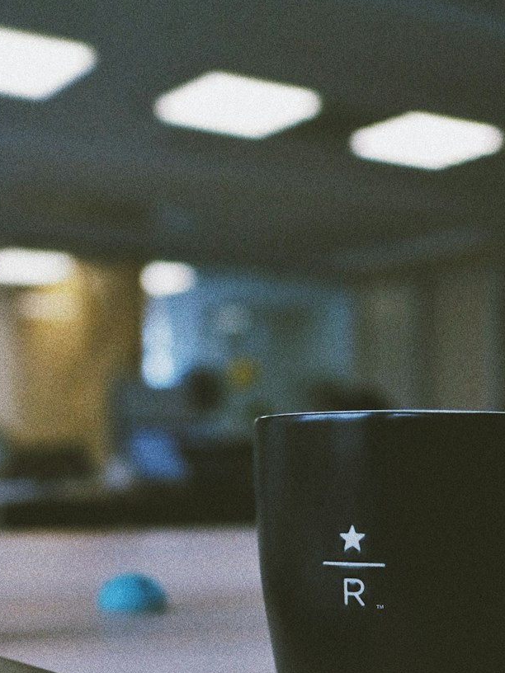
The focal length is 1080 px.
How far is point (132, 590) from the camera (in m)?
0.580
